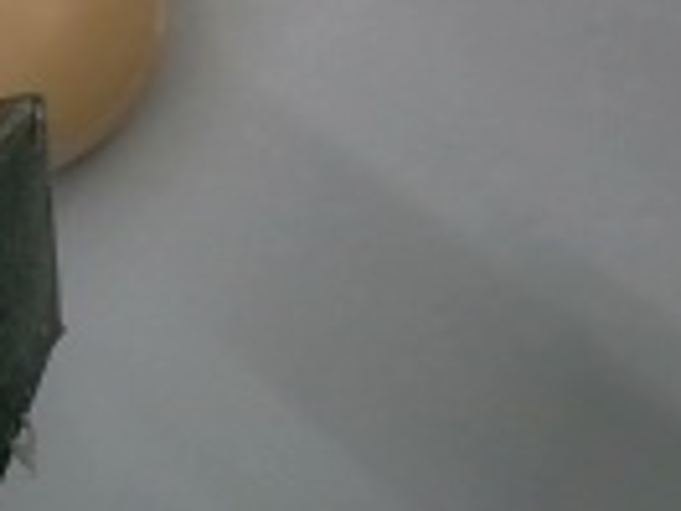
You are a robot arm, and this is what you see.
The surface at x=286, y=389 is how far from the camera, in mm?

128 millimeters

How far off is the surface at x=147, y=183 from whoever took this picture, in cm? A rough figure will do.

14 centimeters

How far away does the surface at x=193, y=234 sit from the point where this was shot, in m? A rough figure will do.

0.13 meters

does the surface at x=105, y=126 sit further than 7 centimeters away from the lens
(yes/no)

yes

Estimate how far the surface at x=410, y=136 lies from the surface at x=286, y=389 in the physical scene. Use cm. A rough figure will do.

3 centimeters

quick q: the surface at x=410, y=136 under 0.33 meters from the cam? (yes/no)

yes

